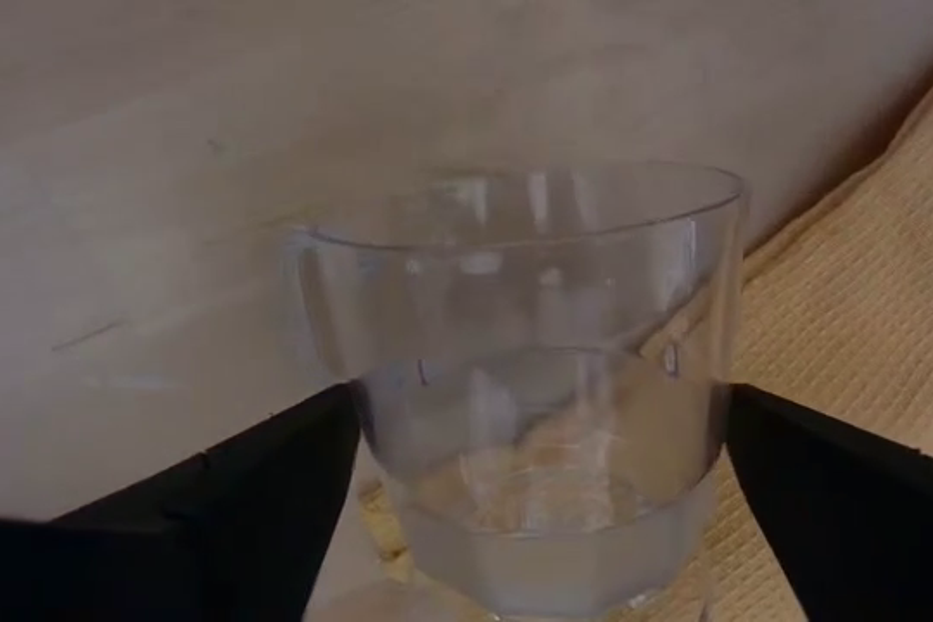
How far is the yellow cloth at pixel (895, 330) from the end of the gripper fingers?
1: 14.8 cm
2: 7.4 cm
3: 10.5 cm
3
